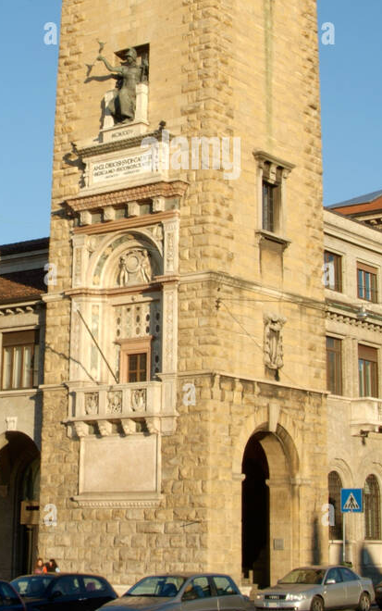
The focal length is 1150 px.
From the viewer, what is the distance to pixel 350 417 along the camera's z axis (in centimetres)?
4270

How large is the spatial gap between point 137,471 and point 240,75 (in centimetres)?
1219

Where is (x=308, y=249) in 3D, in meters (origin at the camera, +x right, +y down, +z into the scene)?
(3.81, -1.82, 37.21)

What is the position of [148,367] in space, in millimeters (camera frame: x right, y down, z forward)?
(-1240, 1804, 33783)

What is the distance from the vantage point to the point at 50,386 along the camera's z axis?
35916 millimetres

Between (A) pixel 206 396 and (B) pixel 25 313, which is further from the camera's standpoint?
(B) pixel 25 313

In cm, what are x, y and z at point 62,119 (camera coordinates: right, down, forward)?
(-423, -608, 3737)

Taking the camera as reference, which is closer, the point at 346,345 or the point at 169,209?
the point at 169,209

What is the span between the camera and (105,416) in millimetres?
33565

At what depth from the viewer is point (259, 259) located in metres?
34.6

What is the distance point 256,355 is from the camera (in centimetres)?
3378

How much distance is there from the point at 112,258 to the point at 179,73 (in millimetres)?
6006

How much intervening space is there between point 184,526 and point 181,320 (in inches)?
219

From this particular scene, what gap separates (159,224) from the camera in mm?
33487

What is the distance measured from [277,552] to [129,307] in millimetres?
8554

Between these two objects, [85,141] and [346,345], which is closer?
[85,141]

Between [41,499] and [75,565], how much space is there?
2.33 metres

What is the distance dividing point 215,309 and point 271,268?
12.7 ft

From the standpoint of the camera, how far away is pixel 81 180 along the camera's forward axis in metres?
36.3

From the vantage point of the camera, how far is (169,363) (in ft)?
107

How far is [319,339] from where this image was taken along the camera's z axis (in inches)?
1456
